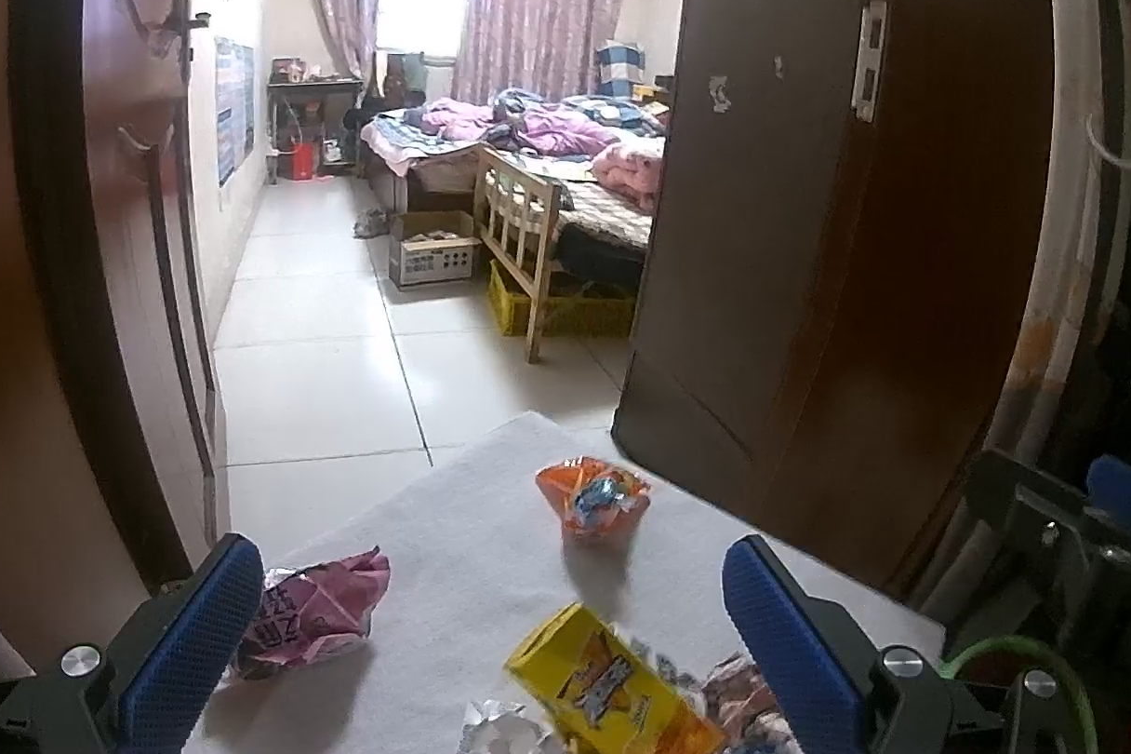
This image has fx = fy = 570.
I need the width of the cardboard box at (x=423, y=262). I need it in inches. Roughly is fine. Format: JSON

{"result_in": 13}

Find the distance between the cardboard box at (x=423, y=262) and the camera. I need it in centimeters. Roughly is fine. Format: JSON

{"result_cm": 214}

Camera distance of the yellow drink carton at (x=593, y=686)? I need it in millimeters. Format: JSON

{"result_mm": 282}

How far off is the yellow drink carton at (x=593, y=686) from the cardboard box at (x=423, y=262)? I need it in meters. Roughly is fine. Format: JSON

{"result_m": 1.98}

